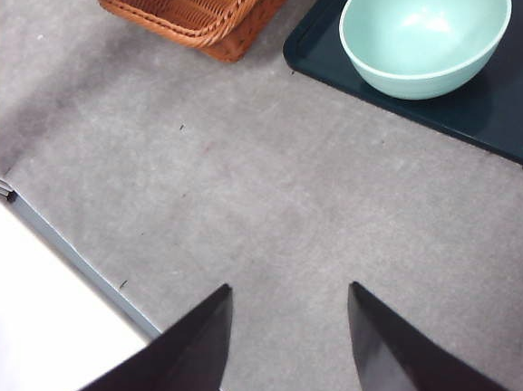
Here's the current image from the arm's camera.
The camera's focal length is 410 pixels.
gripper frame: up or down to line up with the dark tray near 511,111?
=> up
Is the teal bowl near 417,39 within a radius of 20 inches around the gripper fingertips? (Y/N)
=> Y
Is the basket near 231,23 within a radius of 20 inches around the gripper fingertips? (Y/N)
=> Y
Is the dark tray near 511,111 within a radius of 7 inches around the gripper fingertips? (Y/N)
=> N
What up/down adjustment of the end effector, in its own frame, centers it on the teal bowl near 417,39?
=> up by 2.9 inches
